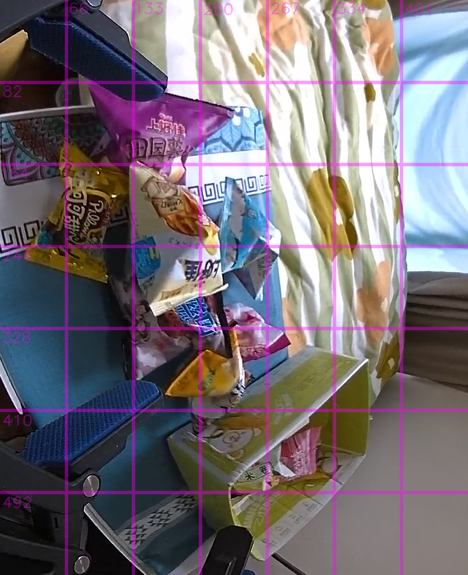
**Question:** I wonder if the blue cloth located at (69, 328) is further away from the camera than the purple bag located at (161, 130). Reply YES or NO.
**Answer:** YES

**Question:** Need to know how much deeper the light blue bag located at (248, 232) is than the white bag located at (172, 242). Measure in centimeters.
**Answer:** 8.8 centimetres

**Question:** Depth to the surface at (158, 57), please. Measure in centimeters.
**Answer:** 48.8 centimetres

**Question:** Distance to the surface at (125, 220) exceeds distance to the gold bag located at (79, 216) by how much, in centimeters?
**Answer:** 7.9 centimetres

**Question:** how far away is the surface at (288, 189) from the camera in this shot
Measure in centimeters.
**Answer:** 72.2 centimetres

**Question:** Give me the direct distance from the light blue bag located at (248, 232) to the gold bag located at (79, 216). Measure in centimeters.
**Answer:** 17.6 centimetres

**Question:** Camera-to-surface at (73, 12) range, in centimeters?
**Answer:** 5.1 centimetres

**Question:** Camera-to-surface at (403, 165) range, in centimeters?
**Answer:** 128.2 centimetres

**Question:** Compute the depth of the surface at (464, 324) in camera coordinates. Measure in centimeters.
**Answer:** 121.8 centimetres

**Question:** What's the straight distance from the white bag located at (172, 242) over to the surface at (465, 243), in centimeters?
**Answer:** 146.9 centimetres

